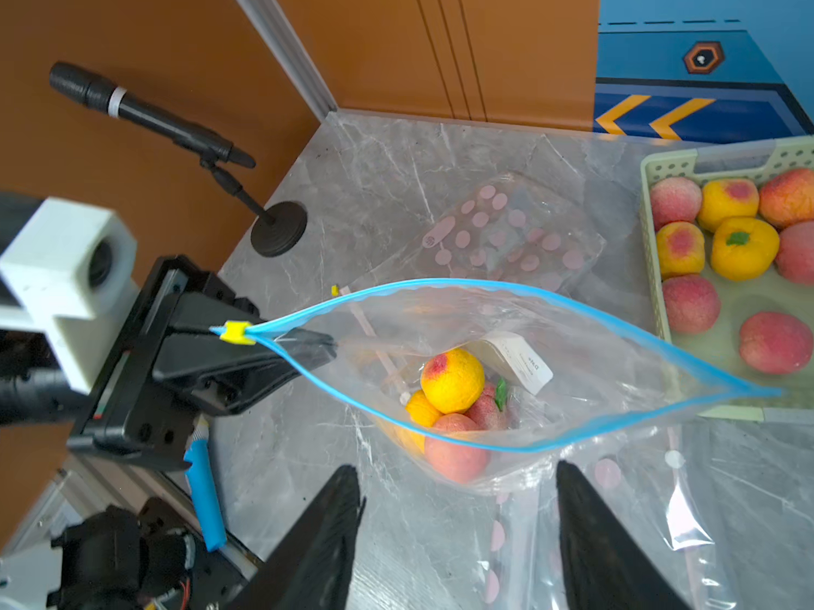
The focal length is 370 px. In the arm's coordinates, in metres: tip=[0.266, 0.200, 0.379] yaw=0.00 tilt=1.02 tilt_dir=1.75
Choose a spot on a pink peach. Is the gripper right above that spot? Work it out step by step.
Pink peach: pixel (691, 300)
Where the gripper would land: (549, 505)
Gap right in the image: about 0.173 m
Gap up in the image: about 0.177 m
Image right, in the arm's axes = (cos(yaw), sin(yaw)) = (cos(0.00), sin(0.00)) = (1.000, 0.000)
Image up, in the arm's axes = (-sin(yaw), cos(yaw)) = (0.000, 1.000)
Move = gap right * image right + gap up * image up = 0.173 * (1.000, 0.000) + 0.177 * (0.000, 1.000) = (0.173, 0.177) m
Goal = tip + move = (0.266, 0.200) + (0.173, 0.177) = (0.439, 0.377) m
Distance to move = sqrt(0.173^2 + 0.177^2) = 0.248 m
Lined up (within 0.02 m)? 0.248 >= 0.02, so no
